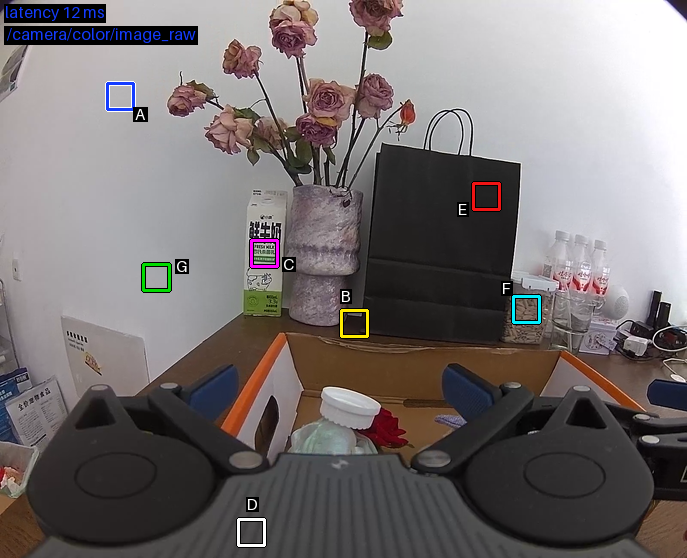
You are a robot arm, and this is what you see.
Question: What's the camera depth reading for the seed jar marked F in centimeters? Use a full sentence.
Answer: The distance from the camera to the seed jar marked F is 51.9 cm.

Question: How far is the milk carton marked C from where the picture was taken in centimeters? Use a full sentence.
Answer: The milk carton marked C lies at roughly 56.6 cm from the camera.

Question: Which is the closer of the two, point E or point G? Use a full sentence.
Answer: Point E and point G differ in depth, and the closer of them is point E.

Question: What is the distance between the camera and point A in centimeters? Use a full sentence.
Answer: The distance from the camera to point A is 62.4 cm.

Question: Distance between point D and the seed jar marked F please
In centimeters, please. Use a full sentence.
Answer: The direct distance between point D and the seed jar marked F works out to 59.8 cm.

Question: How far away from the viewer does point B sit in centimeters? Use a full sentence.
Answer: From the viewpoint of this photo, point B is 59.7 cm away.

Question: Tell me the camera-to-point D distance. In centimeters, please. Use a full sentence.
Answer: Point D is at a depth of 3.8 cm.

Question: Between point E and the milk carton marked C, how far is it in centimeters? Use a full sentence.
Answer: The milk carton marked C and point E are 40.3 cm apart.

